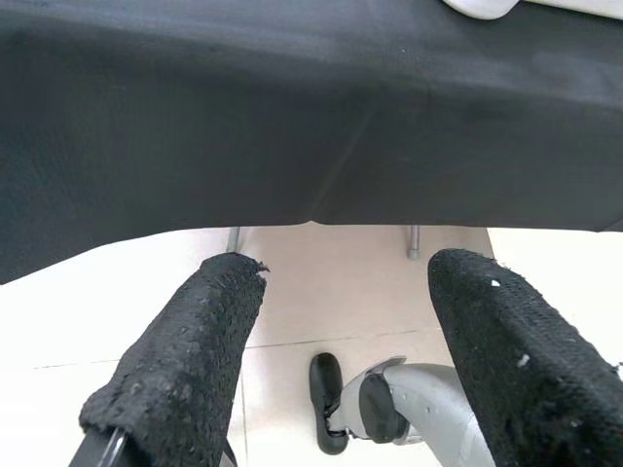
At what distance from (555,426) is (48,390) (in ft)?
2.67

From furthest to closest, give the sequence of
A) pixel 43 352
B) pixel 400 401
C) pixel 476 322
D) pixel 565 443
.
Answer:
1. pixel 43 352
2. pixel 400 401
3. pixel 476 322
4. pixel 565 443

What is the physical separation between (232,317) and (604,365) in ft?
0.21

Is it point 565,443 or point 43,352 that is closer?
point 565,443

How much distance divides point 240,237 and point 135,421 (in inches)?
33.60

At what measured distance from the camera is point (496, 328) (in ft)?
0.23

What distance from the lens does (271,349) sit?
83.3cm

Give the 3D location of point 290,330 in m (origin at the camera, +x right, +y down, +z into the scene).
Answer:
(-0.055, 0.200, 0.864)

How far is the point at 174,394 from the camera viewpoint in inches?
2.24

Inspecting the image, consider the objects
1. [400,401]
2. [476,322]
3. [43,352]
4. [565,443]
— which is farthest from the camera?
[43,352]

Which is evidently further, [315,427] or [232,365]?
[315,427]

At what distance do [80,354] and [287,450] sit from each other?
42.6 cm

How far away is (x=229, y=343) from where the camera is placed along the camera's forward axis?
76 mm

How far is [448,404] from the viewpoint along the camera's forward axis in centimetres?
35.9

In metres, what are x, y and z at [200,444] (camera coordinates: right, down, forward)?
(-0.019, 0.033, 0.064)

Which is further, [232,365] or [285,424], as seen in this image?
[285,424]

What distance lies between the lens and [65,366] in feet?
2.26

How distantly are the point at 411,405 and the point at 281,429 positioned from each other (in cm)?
46.8

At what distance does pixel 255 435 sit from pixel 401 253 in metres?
0.57

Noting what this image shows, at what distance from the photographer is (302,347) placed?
0.86 m

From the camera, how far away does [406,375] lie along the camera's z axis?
0.43 metres

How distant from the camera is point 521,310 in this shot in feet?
0.23

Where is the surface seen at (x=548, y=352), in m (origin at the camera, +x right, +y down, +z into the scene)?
(0.036, 0.017, 0.061)
